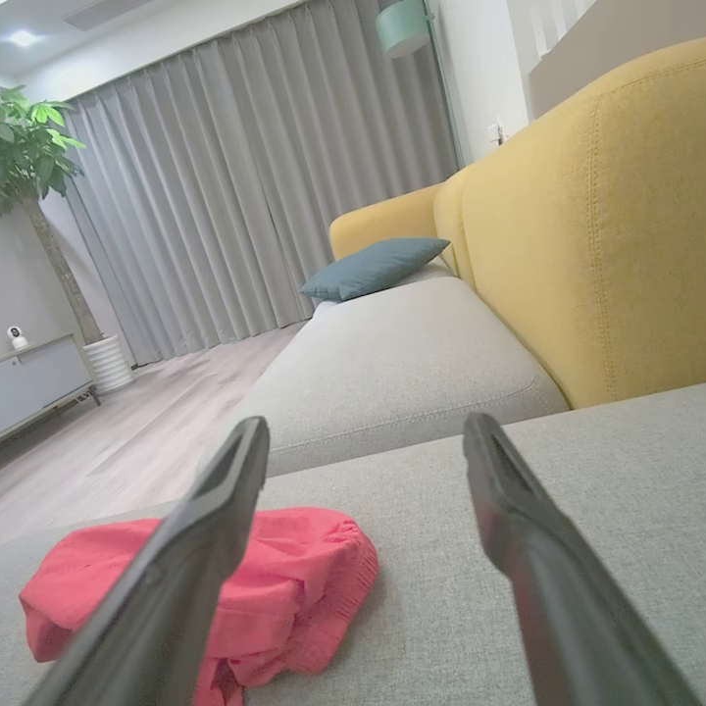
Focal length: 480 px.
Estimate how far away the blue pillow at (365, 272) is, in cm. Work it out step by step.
Actual span ≈ 51.3 cm
Opposite edges: (313, 296), (439, 239)
Span in pixels = √((439 − 313)² + (296 − 239)²) = 138 px
Distance = focal length × actual span / span in pixels = 480 × 51.3 / 138 = 178.4 cm
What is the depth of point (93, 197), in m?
3.697
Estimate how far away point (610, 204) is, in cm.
49.9
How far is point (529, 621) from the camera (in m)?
0.074
